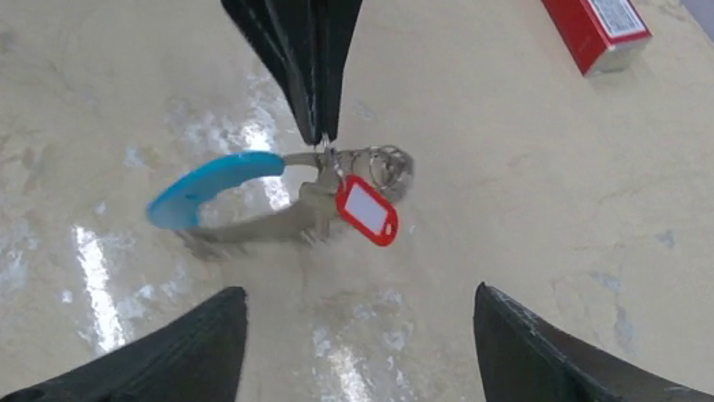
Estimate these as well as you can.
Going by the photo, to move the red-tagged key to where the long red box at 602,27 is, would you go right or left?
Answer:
right
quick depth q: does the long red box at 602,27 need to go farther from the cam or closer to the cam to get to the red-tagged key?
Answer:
closer
